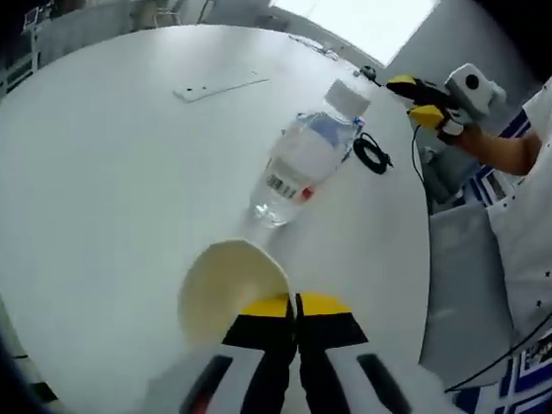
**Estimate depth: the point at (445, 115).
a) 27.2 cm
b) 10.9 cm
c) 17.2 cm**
c)

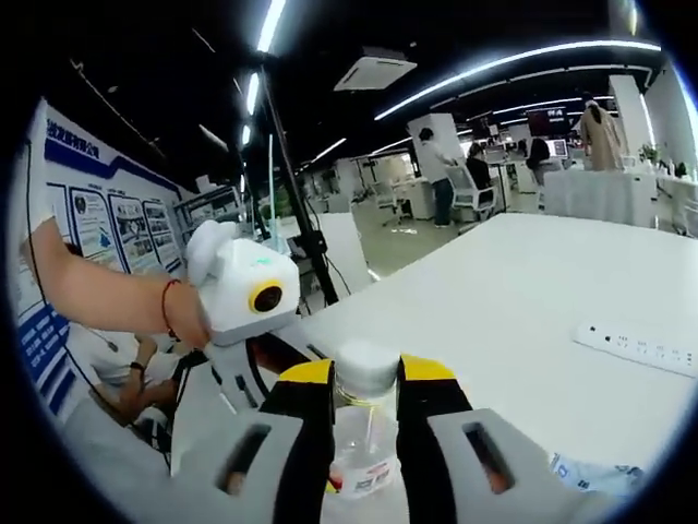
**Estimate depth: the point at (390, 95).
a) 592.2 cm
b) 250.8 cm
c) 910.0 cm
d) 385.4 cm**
d)

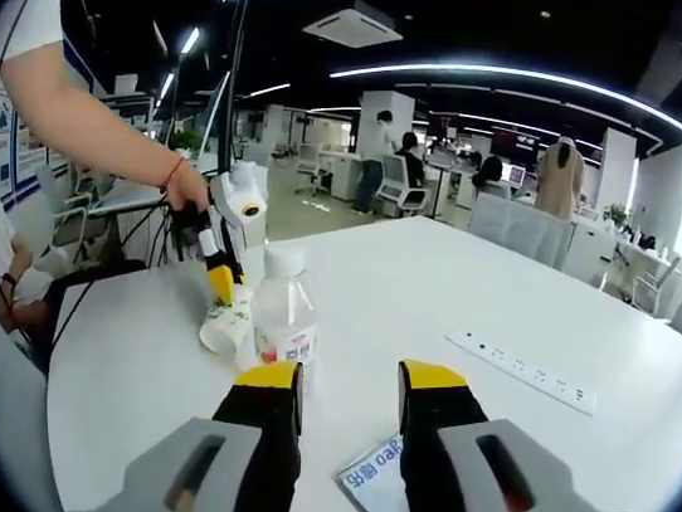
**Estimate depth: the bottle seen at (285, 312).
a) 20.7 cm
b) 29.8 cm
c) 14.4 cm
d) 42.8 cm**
a)

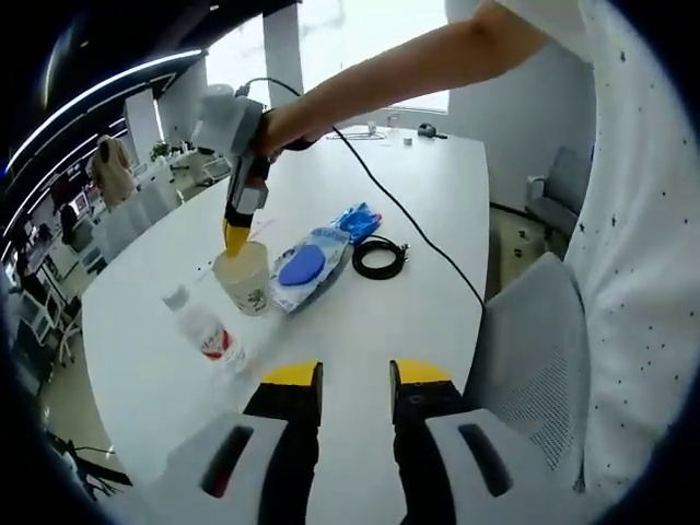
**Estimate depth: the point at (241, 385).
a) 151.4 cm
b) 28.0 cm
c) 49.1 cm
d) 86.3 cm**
b)

